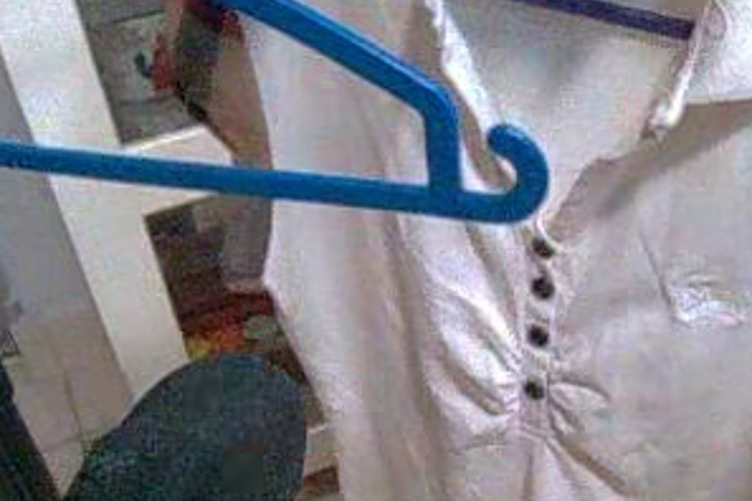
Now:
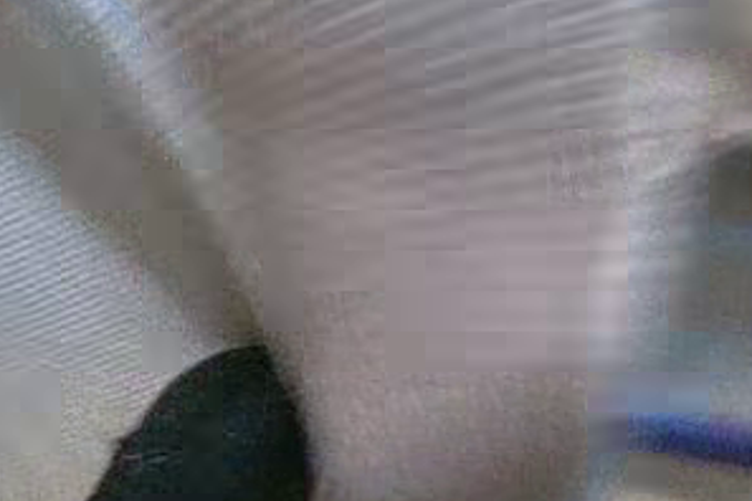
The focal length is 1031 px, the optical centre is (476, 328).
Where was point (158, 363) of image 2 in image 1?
out of view
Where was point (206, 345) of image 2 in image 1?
out of view
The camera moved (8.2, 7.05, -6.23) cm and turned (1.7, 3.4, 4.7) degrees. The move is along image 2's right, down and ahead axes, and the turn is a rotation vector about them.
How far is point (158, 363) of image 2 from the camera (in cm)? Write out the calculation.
In image 1: out of view, so can't triangulate
Depth by eye ~ 10.1 cm
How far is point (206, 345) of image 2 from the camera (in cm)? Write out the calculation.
In image 1: out of view, so can't triangulate
Depth by eye ~ 9.7 cm
